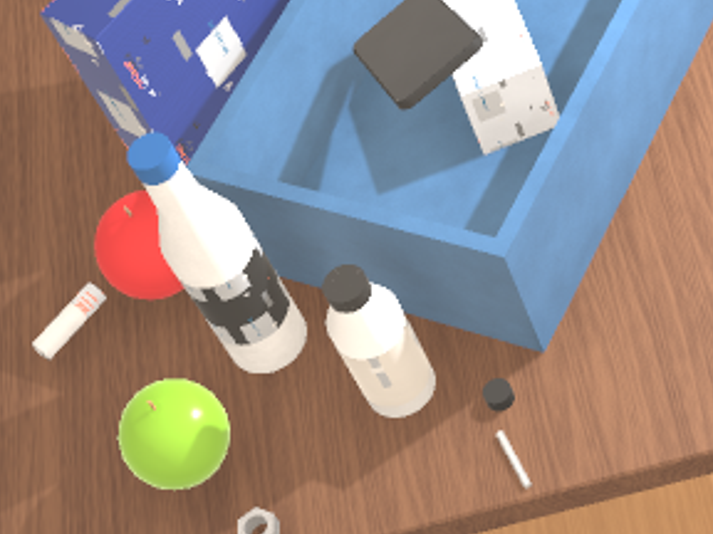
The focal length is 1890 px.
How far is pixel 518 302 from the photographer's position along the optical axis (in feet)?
4.158

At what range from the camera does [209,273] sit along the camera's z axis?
4.178ft

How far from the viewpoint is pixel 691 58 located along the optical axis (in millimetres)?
1419

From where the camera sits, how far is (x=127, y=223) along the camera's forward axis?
139.4 cm

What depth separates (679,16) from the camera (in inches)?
54.25

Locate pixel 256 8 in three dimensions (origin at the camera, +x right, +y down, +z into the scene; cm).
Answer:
(-7.6, -19.5, 142.7)

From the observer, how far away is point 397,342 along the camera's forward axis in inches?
49.60

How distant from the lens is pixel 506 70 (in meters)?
1.370

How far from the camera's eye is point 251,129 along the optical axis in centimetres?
138.7

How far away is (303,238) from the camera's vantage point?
1345 mm

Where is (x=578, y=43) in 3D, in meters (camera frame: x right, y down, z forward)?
(0.171, -0.173, 1.460)

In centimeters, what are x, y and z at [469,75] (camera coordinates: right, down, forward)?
(8.2, -14.0, 137.8)
